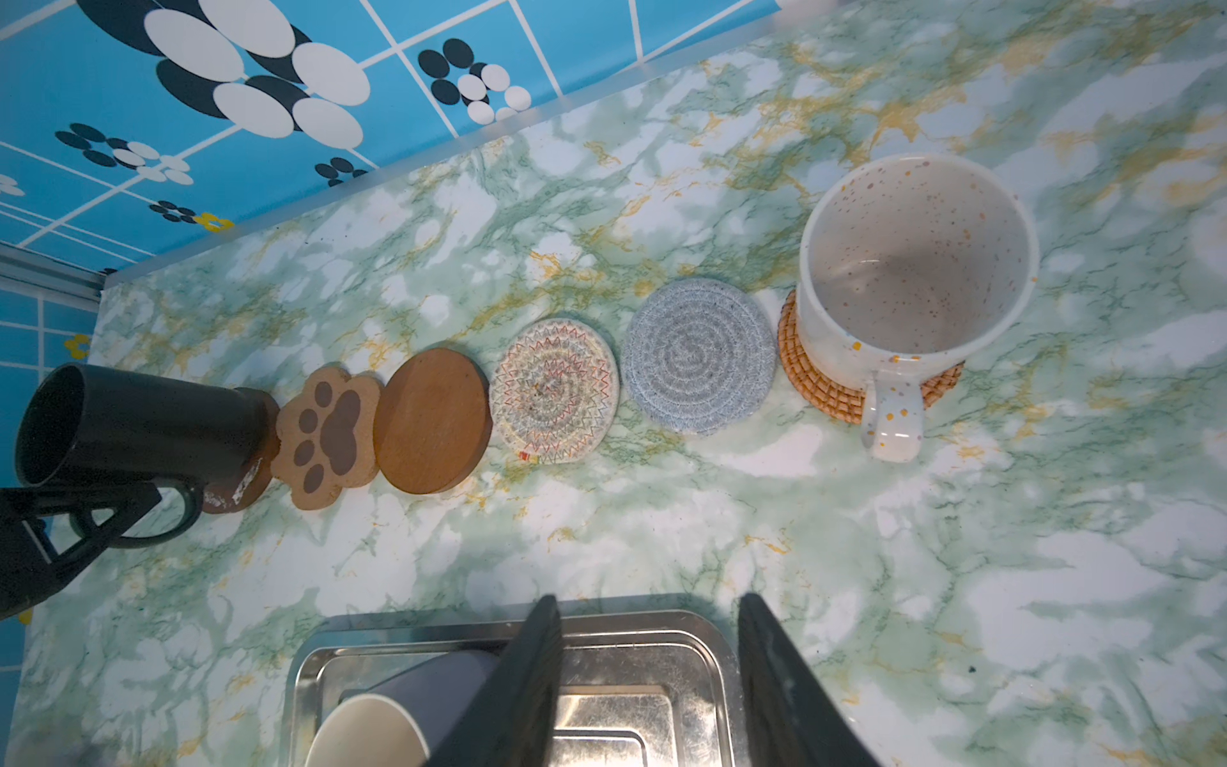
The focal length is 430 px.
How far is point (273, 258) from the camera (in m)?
0.455
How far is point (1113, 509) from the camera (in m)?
0.225
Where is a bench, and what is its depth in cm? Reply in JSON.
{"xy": [663, 518], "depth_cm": 28.6}
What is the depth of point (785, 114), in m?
0.329
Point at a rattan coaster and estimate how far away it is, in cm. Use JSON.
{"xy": [807, 379], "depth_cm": 27.5}
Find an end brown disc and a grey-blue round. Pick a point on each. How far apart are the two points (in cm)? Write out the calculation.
End brown disc: at (235, 491), depth ~ 38.5 cm
Grey-blue round: at (700, 355), depth ~ 29.8 cm
Offset in the image plane ~ 42.1 cm
Depth offset = 38.5 - 29.8 = 8.7 cm
Total distance = sqrt(offset in the image plane**2 + depth offset**2) = sqrt(42.1**2 + 8.7**2) = 43.0 cm
